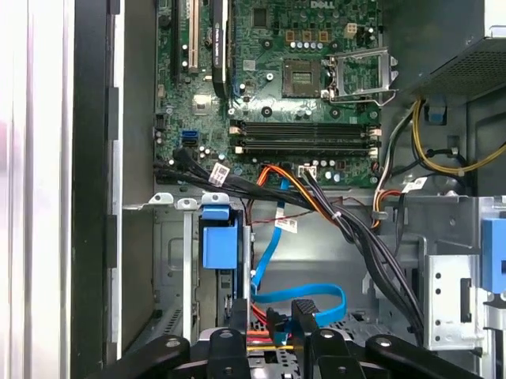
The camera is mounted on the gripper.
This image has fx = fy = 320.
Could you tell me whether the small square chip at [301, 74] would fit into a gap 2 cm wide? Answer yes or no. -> no
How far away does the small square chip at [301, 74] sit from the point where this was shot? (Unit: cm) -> 34.2
